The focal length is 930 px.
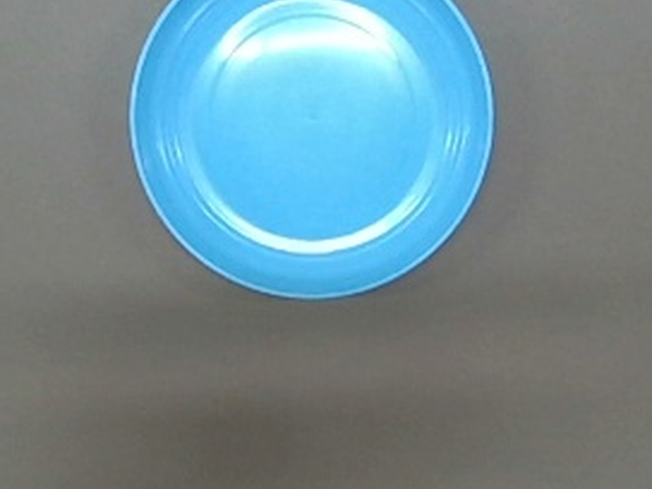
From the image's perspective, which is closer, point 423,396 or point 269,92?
point 269,92

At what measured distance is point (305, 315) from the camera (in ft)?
1.792

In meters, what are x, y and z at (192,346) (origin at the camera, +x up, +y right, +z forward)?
(-0.059, -0.078, 0.547)

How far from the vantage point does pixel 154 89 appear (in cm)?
50.6

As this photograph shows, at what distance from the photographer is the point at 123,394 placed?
21.69 inches

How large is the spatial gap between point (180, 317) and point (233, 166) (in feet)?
0.312

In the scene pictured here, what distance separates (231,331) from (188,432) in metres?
0.067

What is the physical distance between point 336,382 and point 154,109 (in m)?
0.191

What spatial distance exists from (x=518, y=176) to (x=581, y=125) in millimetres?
46

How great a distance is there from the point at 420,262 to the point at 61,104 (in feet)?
0.729

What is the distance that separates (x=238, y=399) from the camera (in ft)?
1.815

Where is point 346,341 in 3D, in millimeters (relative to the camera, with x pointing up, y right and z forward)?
(-56, 12, 550)

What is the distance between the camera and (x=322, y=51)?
1.687ft

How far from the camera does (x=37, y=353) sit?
0.545m

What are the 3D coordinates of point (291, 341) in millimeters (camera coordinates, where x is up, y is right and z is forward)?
(-56, -21, 549)

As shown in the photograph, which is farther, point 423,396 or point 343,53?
point 423,396

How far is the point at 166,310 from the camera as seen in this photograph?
1.783 ft

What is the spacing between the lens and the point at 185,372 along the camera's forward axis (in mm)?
550

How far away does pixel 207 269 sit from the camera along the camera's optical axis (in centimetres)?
54.0

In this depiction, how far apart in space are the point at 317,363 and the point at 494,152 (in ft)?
0.526
